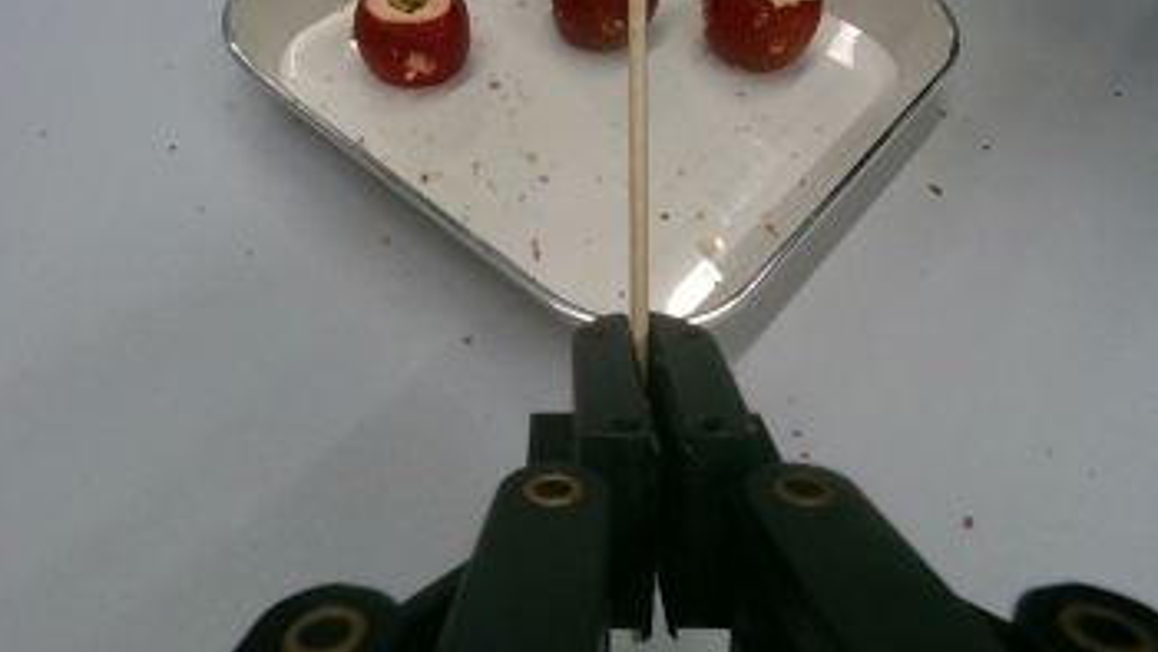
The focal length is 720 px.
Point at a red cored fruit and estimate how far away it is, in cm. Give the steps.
Position in the image: (408, 18)
Edges: (355, 29), (468, 29)
Size in the image = 468 − 355 = 113 px
Actual size ≈ 2.8 cm
Distance = focal length × actual size ÷ size in the image = 720 × 2.8 ÷ 113 = 17.8 cm
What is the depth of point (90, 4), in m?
0.20
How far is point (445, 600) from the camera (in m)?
0.07
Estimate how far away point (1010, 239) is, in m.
0.18
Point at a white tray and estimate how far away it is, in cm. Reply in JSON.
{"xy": [497, 147], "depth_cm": 17.9}
